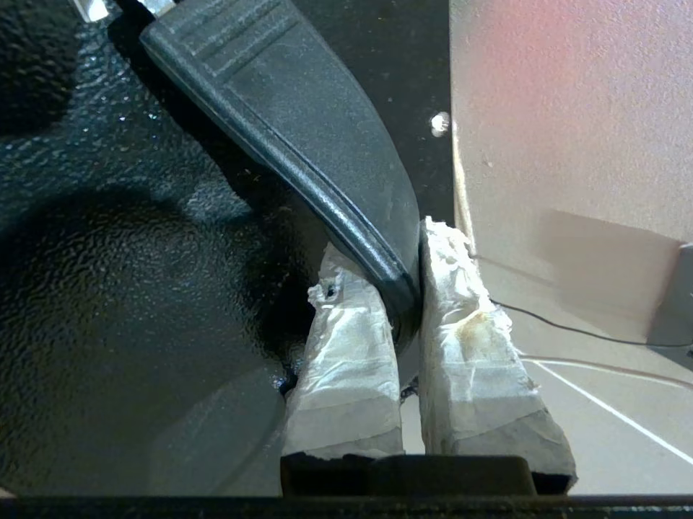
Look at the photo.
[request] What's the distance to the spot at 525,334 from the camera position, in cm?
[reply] 73.4
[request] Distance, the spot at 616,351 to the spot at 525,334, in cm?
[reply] 15.4
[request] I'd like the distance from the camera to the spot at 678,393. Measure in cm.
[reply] 56.6
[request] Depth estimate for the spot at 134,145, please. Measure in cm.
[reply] 10.0
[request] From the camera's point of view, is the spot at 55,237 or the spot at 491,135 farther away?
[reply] spot at 491,135
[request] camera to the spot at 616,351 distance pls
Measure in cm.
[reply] 59.6
